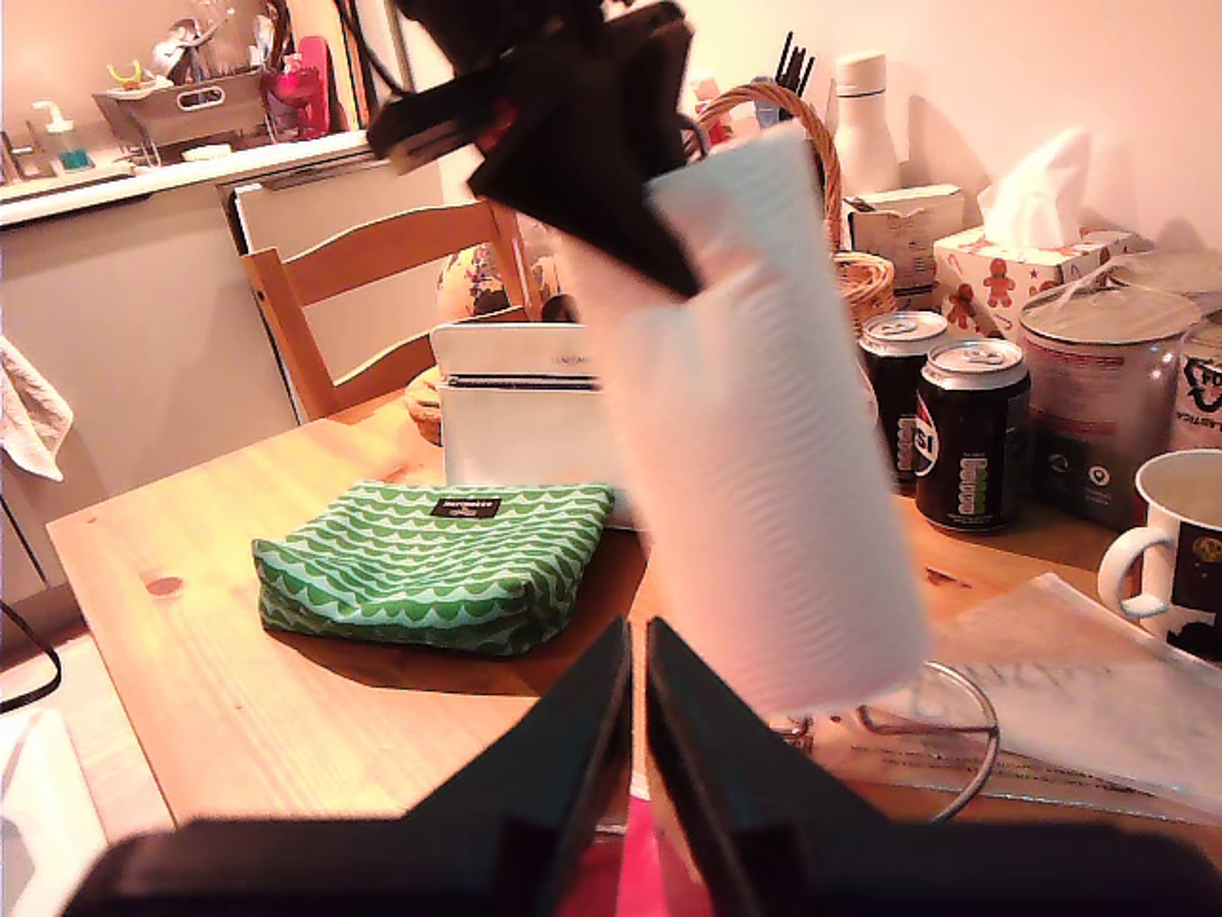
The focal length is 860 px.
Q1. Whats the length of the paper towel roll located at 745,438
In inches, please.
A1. Roughly 8.0in at its longest.

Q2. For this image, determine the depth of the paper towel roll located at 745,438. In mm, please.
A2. Close to 306mm.

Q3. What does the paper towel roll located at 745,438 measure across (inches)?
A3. Best guess: 3.8in.

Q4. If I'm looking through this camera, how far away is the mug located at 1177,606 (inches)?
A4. About 17.3in from the camera.

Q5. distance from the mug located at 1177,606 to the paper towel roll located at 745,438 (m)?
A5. Approximately 0.285m.

